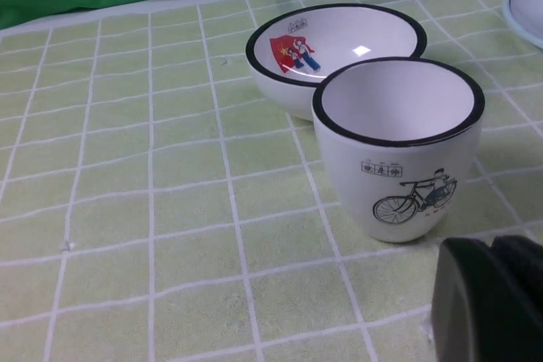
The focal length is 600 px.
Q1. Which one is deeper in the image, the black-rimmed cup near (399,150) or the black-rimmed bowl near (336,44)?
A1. black-rimmed bowl

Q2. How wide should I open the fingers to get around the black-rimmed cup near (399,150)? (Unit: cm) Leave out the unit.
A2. 6.9

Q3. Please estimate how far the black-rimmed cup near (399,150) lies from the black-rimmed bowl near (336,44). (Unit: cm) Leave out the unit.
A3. 19.2

